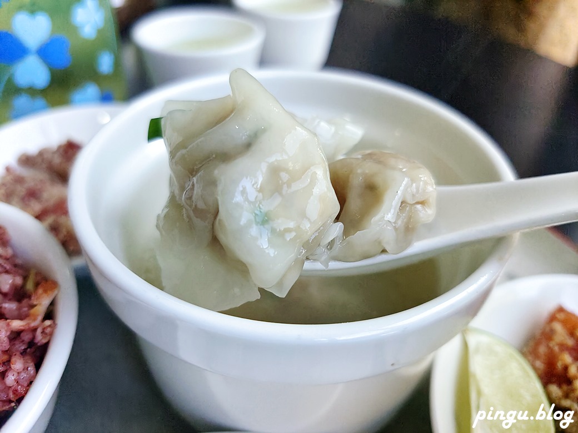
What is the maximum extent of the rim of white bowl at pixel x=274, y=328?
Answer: 10.9 centimeters
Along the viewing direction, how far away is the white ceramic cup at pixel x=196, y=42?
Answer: 42.6 centimeters
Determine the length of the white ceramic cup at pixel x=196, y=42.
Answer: 7.1 centimeters
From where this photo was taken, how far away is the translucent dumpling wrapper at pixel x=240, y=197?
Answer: 18.3 centimeters
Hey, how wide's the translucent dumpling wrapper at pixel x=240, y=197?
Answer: 4.4 centimeters
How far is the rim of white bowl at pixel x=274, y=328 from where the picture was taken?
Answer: 16.8 centimeters
